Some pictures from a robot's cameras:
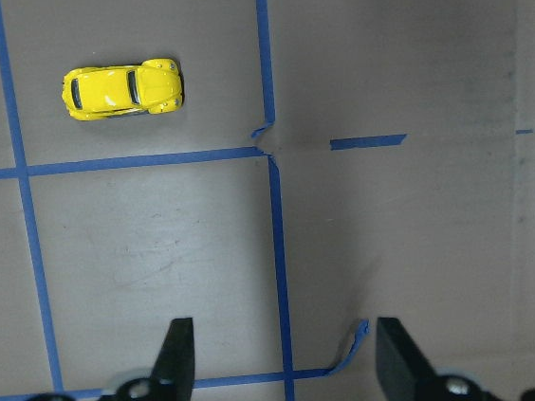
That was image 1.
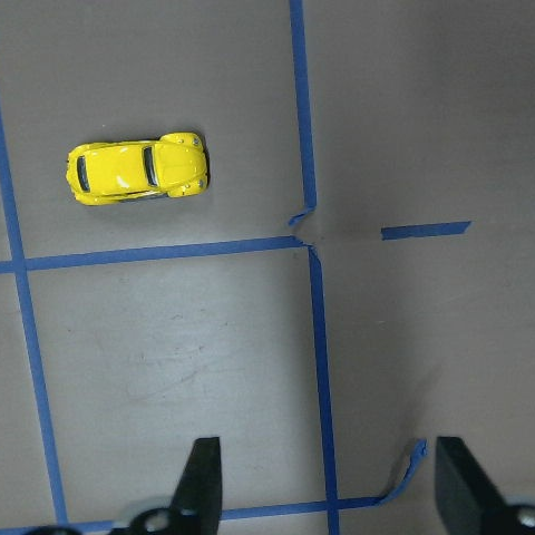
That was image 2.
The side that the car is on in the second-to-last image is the left.
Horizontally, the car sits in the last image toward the left.
